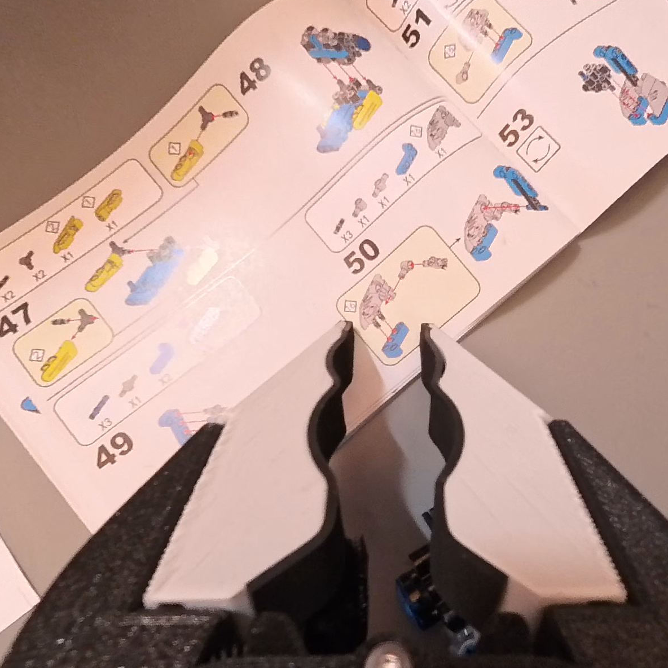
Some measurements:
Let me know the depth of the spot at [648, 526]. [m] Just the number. 0.064
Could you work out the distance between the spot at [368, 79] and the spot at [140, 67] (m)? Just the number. 0.089
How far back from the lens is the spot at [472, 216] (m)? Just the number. 0.148
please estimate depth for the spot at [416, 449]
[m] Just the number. 0.146
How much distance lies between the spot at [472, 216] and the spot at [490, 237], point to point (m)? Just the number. 0.009
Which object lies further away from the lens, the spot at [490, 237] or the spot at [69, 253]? spot at [69, 253]
